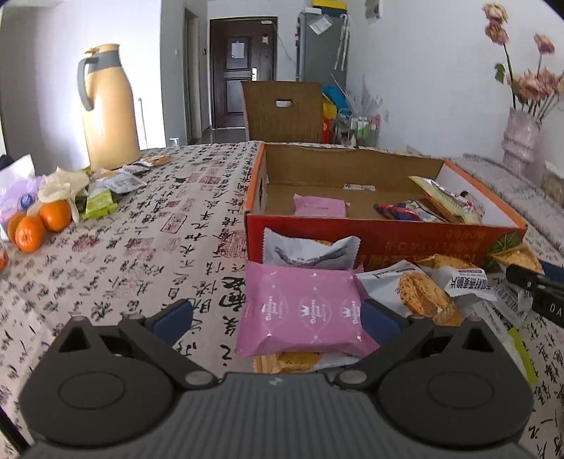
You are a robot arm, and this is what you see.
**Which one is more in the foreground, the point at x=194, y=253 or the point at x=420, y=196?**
Going with the point at x=194, y=253.

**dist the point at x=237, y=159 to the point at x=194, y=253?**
Best guess: 32.9 centimetres.

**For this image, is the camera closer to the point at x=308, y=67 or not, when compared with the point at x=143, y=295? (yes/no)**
no

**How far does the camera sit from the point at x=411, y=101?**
135.9 centimetres from the camera.

